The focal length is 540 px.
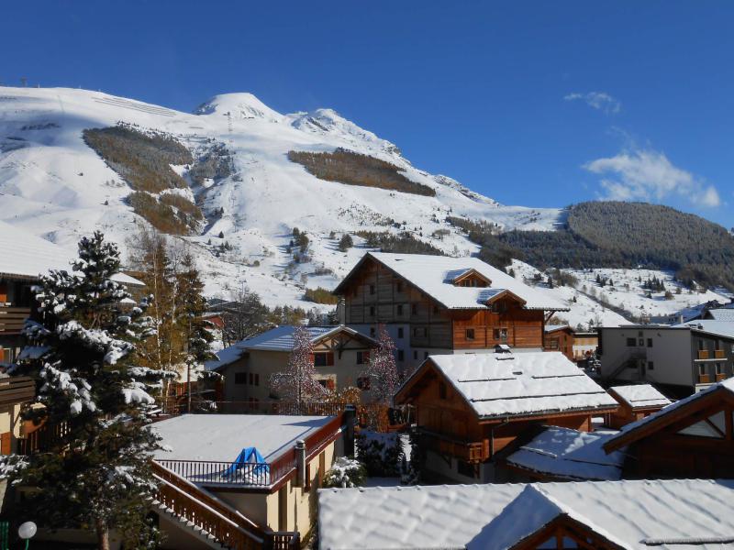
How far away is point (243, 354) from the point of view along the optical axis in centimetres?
3859

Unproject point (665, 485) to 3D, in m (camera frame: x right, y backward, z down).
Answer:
(5.80, -10.52, 4.09)

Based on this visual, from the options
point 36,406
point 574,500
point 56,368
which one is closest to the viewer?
point 574,500

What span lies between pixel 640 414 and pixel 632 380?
18.2 meters

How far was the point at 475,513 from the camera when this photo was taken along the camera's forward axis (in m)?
9.99

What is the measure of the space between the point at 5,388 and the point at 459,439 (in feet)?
48.7

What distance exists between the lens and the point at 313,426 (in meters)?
23.0

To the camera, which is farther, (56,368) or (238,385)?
(238,385)

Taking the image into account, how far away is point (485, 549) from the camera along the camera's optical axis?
26.0 feet

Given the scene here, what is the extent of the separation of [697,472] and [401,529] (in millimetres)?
8929

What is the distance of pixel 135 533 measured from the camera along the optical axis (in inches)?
515

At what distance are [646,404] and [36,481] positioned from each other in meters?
31.7

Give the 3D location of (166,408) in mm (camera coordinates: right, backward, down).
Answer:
(-10676, -28828, 7109)

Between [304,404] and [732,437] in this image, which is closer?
[732,437]

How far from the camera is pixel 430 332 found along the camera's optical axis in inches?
1528

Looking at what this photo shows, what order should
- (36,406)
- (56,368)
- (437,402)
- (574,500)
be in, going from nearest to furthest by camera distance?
(574,500) → (56,368) → (36,406) → (437,402)

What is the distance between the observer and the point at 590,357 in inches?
2408

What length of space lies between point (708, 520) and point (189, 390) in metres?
25.8

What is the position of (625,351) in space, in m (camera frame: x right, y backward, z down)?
(23.92, -50.12, 7.09)

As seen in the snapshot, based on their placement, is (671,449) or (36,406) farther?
(36,406)

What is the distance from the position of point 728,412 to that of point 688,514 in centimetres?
504

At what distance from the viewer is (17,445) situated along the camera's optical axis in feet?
55.5

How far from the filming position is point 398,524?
31.9ft
